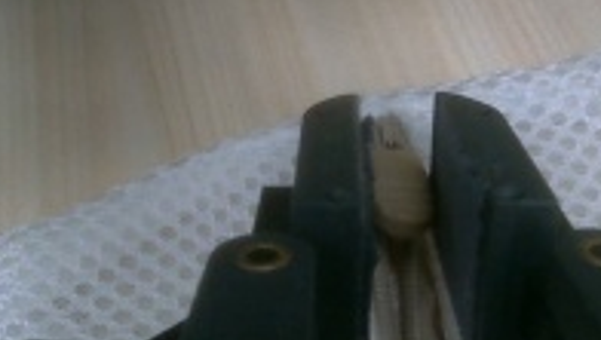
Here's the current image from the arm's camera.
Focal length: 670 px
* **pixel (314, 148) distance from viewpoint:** 0.084 meters
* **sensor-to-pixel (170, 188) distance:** 0.130 meters
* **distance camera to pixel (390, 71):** 0.139 meters
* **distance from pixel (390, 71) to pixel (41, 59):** 0.081 meters
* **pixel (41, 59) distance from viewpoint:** 0.156 meters
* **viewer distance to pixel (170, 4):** 0.155 meters
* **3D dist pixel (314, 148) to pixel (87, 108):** 0.082 meters
